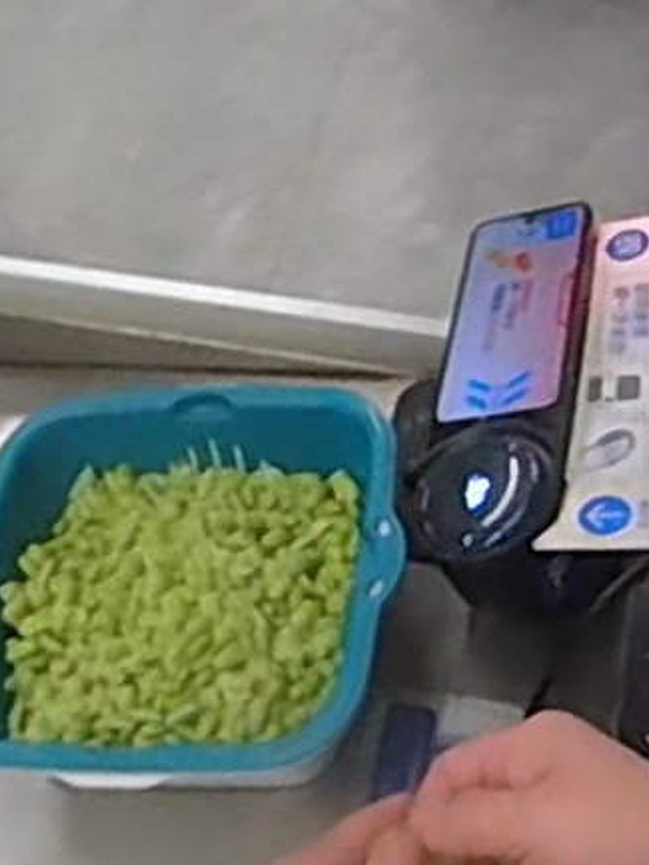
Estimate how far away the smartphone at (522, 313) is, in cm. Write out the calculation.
Edge pixels: (532, 209), (495, 417)
True size across the view ≈ 11.9 cm
Size in pixels = √((532 − 495)² + (417 − 209)²) = 211 px
Focal length ≈ 1410 px
Depth = focal length × true size ÷ size in pixels = 1410 × 11.9 ÷ 211 = 79.5 cm
